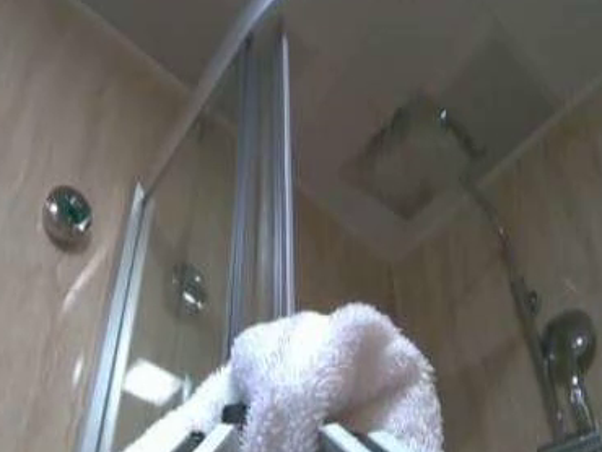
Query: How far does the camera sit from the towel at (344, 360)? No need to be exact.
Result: 19 cm
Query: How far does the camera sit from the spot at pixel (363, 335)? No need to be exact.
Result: 20 cm
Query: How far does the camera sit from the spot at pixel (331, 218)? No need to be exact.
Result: 154 cm
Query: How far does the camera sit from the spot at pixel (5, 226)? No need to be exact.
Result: 89 cm
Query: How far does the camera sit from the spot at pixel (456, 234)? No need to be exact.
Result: 154 cm
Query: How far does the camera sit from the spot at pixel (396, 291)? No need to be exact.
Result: 161 cm
